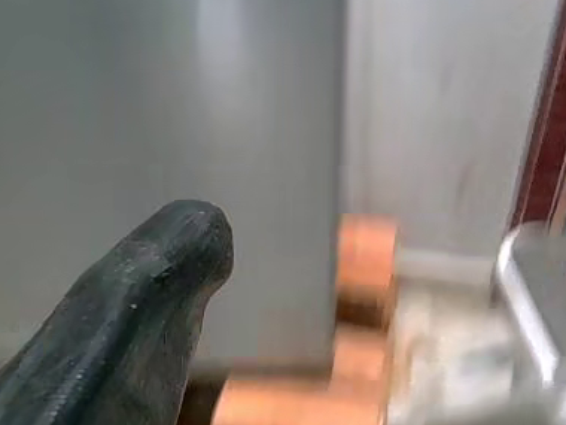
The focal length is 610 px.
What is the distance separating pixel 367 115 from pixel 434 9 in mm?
206

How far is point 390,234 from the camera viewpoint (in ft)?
3.470

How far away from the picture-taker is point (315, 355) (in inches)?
31.48

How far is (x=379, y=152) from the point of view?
41.92 inches

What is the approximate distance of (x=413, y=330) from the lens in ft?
3.763

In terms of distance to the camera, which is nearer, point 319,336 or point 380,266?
point 319,336

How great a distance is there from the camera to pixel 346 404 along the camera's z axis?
0.794 metres

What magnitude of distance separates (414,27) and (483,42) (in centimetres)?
11.1

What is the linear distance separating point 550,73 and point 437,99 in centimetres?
18.4

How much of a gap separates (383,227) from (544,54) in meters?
0.394

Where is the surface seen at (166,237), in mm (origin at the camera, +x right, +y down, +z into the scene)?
(-16, 4, 85)

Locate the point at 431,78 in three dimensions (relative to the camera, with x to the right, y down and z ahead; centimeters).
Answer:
(24.5, -22.1, 97.4)

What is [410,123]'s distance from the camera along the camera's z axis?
3.354 ft

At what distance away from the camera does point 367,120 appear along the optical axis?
103.6 cm

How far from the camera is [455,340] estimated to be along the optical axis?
1.118 m

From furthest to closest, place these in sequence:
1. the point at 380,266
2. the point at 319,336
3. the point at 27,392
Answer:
the point at 380,266 → the point at 319,336 → the point at 27,392

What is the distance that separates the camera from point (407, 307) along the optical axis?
1195 millimetres

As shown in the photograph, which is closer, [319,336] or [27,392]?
[27,392]

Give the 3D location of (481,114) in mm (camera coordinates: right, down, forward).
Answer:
(337, -167, 989)

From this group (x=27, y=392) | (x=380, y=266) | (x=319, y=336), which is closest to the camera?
(x=27, y=392)

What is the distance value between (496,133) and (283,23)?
58.0cm

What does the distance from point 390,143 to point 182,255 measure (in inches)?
39.25
